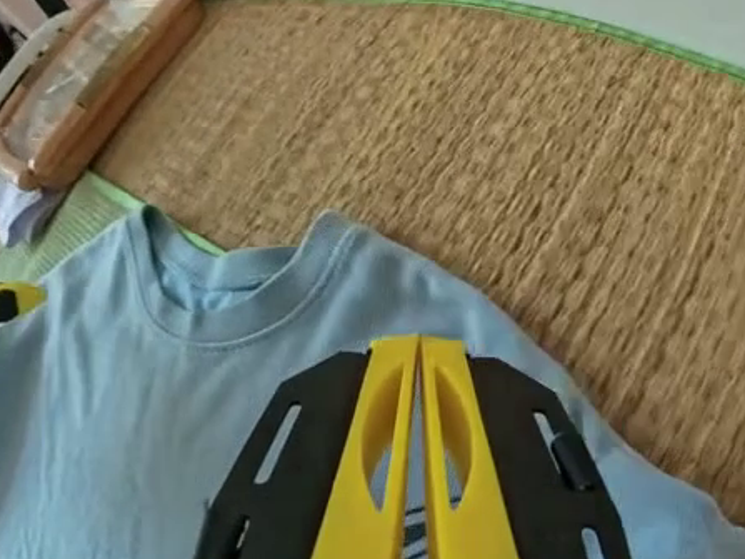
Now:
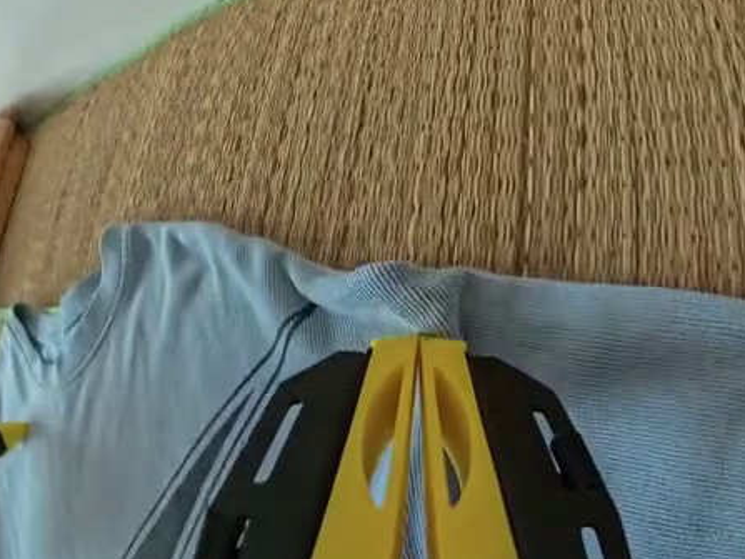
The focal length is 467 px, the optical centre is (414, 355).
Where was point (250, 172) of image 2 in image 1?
[542, 260]
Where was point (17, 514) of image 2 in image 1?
[62, 432]
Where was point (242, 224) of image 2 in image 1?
[516, 315]
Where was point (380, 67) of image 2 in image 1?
[720, 240]
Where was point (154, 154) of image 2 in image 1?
[403, 143]
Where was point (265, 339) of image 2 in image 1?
hidden
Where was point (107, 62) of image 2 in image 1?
out of view
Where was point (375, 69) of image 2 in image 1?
[714, 238]
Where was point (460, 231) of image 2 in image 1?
[738, 466]
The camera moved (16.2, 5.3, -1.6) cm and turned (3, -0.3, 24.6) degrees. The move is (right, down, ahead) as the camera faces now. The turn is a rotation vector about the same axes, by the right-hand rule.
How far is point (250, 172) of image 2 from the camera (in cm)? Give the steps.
Match in image 1: (542, 260)
Lens distortion: too large to triangulate
Estimated depth ≈ 29.3 cm
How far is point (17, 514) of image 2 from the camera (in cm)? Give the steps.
Match in image 1: (62, 432)
Lens distortion: too large to triangulate
Estimated depth ≈ 38.5 cm
